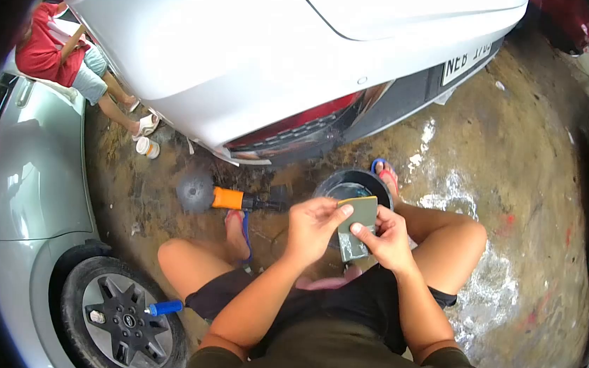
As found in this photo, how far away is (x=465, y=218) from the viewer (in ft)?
1.324

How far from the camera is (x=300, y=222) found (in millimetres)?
345

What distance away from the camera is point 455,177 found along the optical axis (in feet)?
2.608

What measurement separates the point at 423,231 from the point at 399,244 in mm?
274

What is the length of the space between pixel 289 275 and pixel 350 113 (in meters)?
0.334

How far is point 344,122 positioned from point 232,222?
2.043 ft

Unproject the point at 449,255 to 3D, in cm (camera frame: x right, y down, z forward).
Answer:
(32.8, 15.0, 35.8)

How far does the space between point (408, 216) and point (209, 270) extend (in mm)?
604

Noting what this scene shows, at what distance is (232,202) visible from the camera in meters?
0.857

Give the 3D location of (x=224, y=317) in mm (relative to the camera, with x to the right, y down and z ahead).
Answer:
(-128, 230, 315)

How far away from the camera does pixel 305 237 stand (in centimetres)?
33.7

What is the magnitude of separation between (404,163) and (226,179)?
0.812 metres

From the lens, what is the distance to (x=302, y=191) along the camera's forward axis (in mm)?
921

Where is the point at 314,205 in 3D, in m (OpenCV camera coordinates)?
(0.033, 0.036, 0.358)

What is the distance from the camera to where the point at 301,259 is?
336 millimetres

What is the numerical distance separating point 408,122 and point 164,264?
1072mm

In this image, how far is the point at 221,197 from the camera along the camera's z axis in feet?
2.817

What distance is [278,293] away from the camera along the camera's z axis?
1.111 ft
